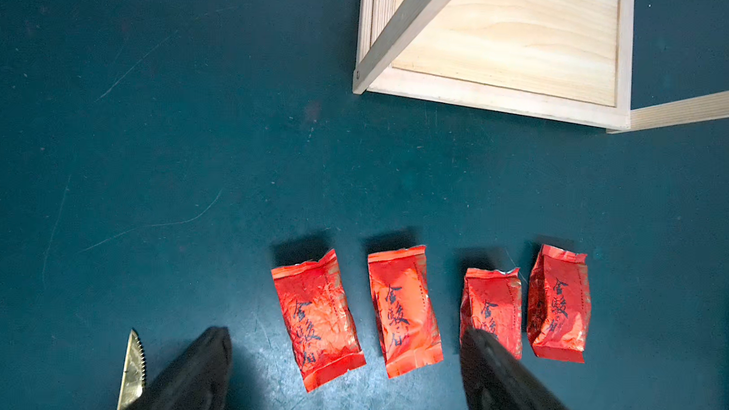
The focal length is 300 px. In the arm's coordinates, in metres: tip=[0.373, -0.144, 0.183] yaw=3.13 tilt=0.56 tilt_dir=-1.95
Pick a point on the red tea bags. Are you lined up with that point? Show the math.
Red tea bags: pixel (405, 312)
Where the gripper would land: (302, 249)
Gap right in the picture: about 0.088 m
Gap up in the picture: about -0.051 m
Picture right, in the arm's axes = (cos(yaw), sin(yaw)) = (cos(3.13), sin(3.13)) = (-1.000, 0.012)
Picture up, in the arm's axes = (-sin(yaw), cos(yaw)) = (-0.012, -1.000)
Move = gap right * picture right + gap up * picture up = 0.088 * (-1.000, 0.012) + (-0.051) * (-0.012, -1.000) = (-0.087, 0.052) m
Goal = tip + move = (0.373, -0.144) + (-0.087, 0.052) = (0.286, -0.092) m
Distance to move = sqrt((-0.087)^2 + 0.052^2) = 0.101 m
Lined up (within 0.02 m)? 0.101 >= 0.02, so no
